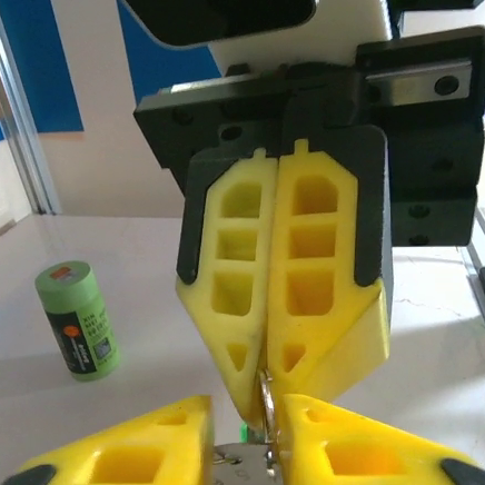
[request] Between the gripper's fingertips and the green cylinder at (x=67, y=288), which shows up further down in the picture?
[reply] the gripper's fingertips
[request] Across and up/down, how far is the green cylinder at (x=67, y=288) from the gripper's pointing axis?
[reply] 14.9 centimeters left, then 11.4 centimeters down
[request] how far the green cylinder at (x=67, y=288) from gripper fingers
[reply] 31.3 centimeters
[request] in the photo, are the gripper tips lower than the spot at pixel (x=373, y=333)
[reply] yes
